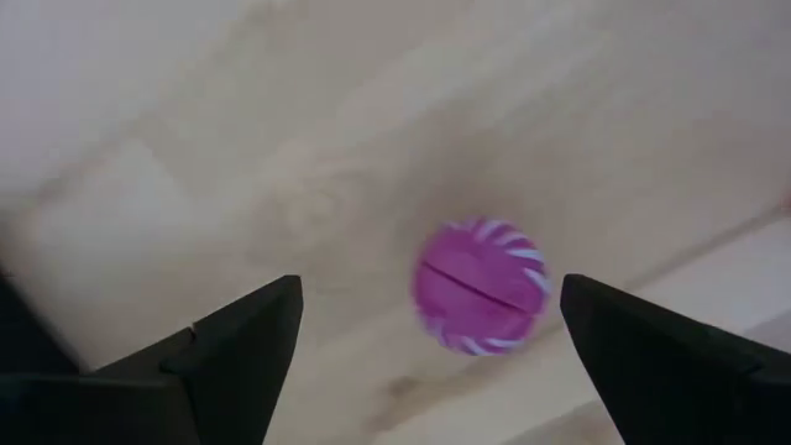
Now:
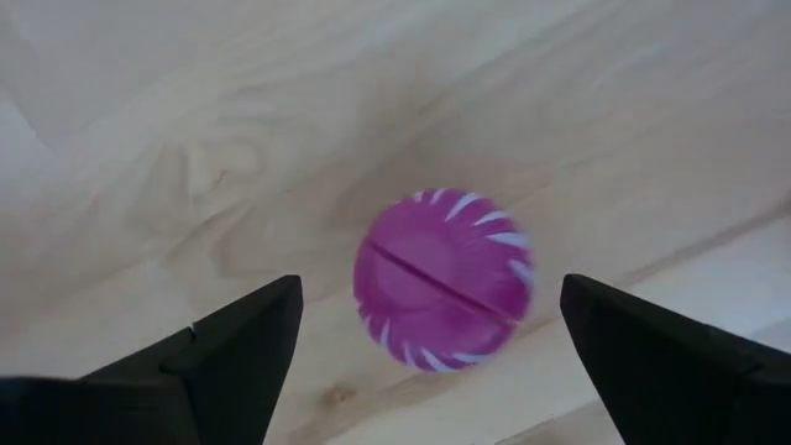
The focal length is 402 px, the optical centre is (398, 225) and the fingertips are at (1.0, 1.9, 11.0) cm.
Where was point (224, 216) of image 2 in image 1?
[314, 249]
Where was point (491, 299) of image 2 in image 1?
[511, 298]
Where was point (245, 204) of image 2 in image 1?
[329, 238]
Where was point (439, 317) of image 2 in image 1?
[476, 313]
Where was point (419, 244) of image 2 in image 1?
[457, 260]
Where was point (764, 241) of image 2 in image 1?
[762, 243]
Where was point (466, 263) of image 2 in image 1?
[491, 273]
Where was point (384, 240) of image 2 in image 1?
[432, 259]
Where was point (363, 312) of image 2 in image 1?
[420, 313]
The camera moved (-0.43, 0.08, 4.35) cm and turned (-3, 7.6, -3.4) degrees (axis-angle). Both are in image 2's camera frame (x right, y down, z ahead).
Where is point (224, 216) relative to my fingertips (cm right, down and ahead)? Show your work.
Same point in image 1: (314, 249)
Lens distortion: small
Corrected for the turn = (314, 249) rotated by (3, -7.6, 3.4) degrees = (256, 222)
Shift in x = 256 - 224 = 32 px
Pixels from centre = 256 - 398 = -142 px
Depth = (focal length * move right - pixels from centre * move ahead) / shift = (402 * (-0.43) - (-142) * 4.35) / 32 = (-172.86 - (-617.7)) / 32 = 444.84 / 32 = 13.9 cm
Right of the camera = (x - centre x) * depth / focal length = (224 - 398) * 13.9 / 402 = -6.0 cm
Down from the camera = (y - centre y) * depth / focal length = (216 - 225) * 13.9 / 402 = -0.3 cm
Offset = (right, down, depth) - fingertips = (-6.0, -0.3, 13.9) - (1.0, 1.9, 11.0) = (-7.0, -2.2, 2.9) cm
Between the fingers? no
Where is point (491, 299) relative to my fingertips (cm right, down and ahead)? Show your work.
Same point in image 1: (511, 298)
Lens distortion: small
Corrected for the turn = (511, 298) rotated by (3, -7.6, 3.4) degrees = (451, 280)
Shift in x = 451 - 491 = -40 px
Pixels from centre = 451 - 398 = 53 px
Depth = (focal length * move right - pixels from centre * move ahead) / shift = (402 * (-0.43) - 53 * 4.35) / (-40) = (-172.86 - 230.55) / (-40) = -403.41 / (-40) = 10.1 cm
Right of the camera = (x - centre x) * depth / focal length = (491 - 398) * 10.1 / 402 = 2.3 cm
Down from the camera = (y - centre y) * depth / focal length = (299 - 225) * 10.1 / 402 = 1.9 cm
Offset = (right, down, depth) - fingertips = (2.3, 1.9, 10.1) - (1.0, 1.9, 11.0) = (1.3, 0.0, -0.9) cm
Between the fingers? yes
